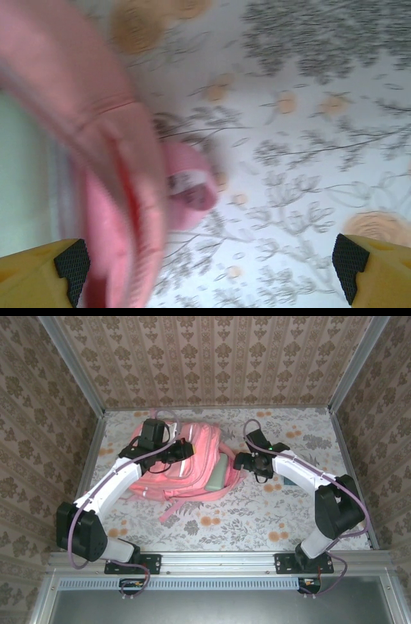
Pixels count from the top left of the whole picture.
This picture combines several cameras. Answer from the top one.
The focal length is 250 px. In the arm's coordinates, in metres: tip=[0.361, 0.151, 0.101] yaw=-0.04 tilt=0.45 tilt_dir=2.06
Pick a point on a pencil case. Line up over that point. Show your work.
Pencil case: at (138, 148)
Going straight down, the gripper lands at: (238, 198)
Gap right in the picture ≈ -0.045 m
Gap up in the picture ≈ 0.037 m
Picture right, in the arm's axes = (cos(yaw), sin(yaw)) = (cos(-0.04), sin(-0.04)) = (0.999, -0.040)
Picture up, in the arm's axes = (-sin(yaw), cos(yaw)) = (0.040, 0.999)
Move = gap right × picture right + gap up × picture up = -0.045 × (0.999, -0.040) + 0.037 × (0.040, 0.999) = (-0.043, 0.039) m
Goal = tip + move = (0.361, 0.151) + (-0.043, 0.039) = (0.318, 0.190) m
Length of the move = √((-0.043)² + 0.039²) = 0.058 m
Already lined up (within 0.02 m)? 0.058 ≥ 0.02, so no
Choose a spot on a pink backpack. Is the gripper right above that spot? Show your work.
Pink backpack: at (109, 186)
Going straight down, the gripper lands at: (238, 198)
Gap right in the picture ≈ -0.053 m
Gap up in the picture ≈ 0.020 m
Picture right, in the arm's axes = (cos(yaw), sin(yaw)) = (cos(-0.04), sin(-0.04)) = (0.999, -0.040)
Picture up, in the arm's axes = (-sin(yaw), cos(yaw)) = (0.040, 0.999)
Move = gap right × picture right + gap up × picture up = -0.053 × (0.999, -0.040) + 0.020 × (0.040, 0.999) = (-0.052, 0.022) m
Goal = tip + move = (0.361, 0.151) + (-0.052, 0.022) = (0.309, 0.173) m
Length of the move = √((-0.052)² + 0.022²) = 0.056 m
Lined up (within 0.02 m)? 0.056 ≥ 0.02, so no
